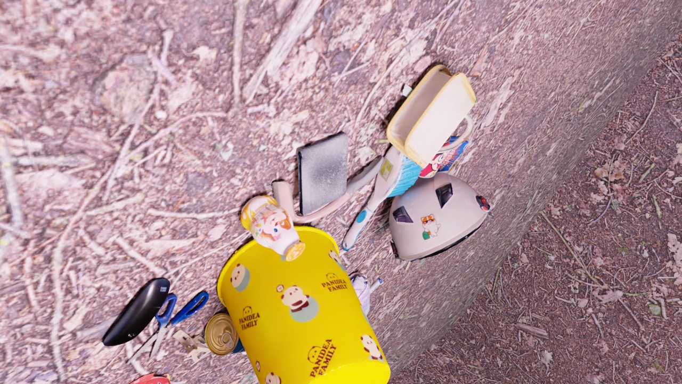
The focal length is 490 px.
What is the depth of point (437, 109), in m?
0.852
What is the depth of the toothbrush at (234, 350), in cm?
102.2
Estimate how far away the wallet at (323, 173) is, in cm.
78.8
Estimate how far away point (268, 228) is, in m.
0.701
